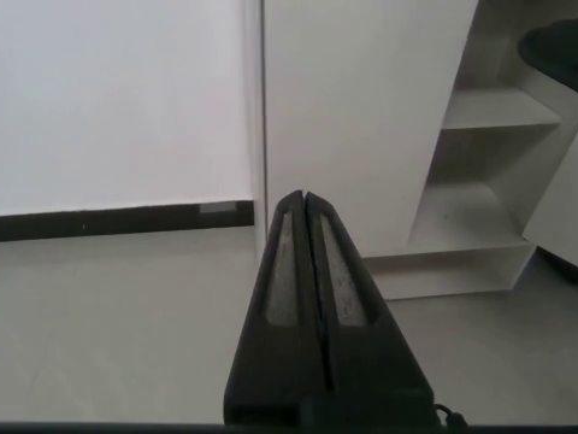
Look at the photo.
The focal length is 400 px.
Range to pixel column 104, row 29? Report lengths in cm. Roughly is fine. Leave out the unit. 61
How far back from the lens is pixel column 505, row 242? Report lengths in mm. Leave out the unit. 683
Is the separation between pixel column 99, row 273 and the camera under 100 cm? Yes
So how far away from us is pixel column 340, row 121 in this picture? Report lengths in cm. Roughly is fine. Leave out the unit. 49
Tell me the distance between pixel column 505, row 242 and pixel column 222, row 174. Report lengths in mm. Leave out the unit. 534
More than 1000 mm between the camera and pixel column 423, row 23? No
